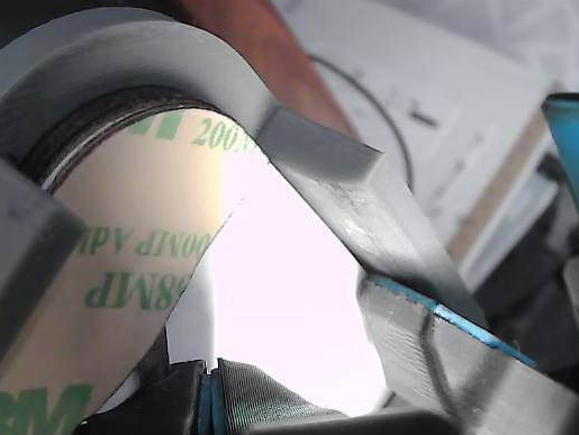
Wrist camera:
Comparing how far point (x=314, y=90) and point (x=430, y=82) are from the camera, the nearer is point (x=314, y=90).
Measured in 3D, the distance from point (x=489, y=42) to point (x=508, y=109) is 0.4 m.
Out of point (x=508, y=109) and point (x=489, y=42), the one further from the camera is point (x=489, y=42).
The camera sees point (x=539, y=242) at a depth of 2.0 m.
